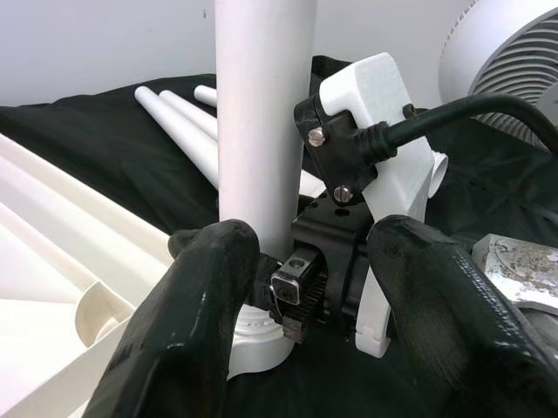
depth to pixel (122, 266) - 0.233 metres
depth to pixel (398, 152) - 0.121 metres
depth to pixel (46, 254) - 0.227 metres
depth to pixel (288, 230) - 0.168 metres
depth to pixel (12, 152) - 0.351 metres
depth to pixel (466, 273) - 0.064 metres
